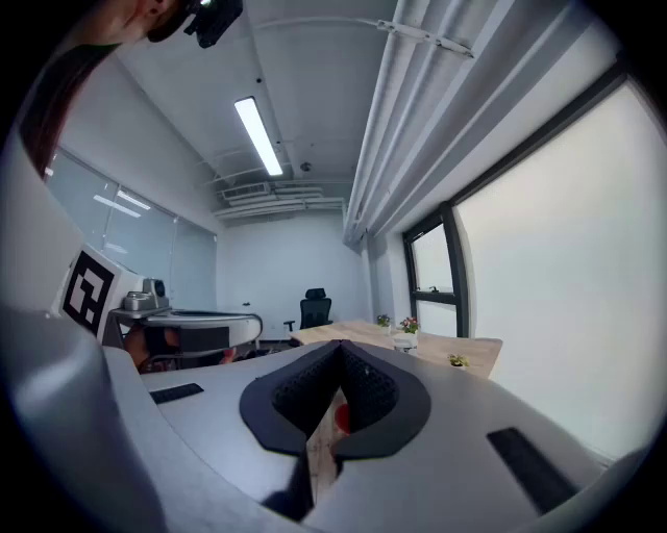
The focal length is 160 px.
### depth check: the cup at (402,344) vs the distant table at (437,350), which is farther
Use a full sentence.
Comparing the distant table at (437,350) and the cup at (402,344), the more distant object is the distant table.

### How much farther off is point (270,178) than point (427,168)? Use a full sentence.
From the viewpoint, point (270,178) is farther than point (427,168) by approximately 183 cm.

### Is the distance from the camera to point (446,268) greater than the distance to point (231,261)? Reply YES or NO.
NO.

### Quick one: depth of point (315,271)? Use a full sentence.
The depth of point (315,271) is 314 cm.

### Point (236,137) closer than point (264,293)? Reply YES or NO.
YES.

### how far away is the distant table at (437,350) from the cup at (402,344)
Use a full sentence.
The distance of the cup at (402,344) from the distant table at (437,350) is about 38 cm.

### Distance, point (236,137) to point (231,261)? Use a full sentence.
Between point (236,137) and point (231,261), the distance is 241 cm.

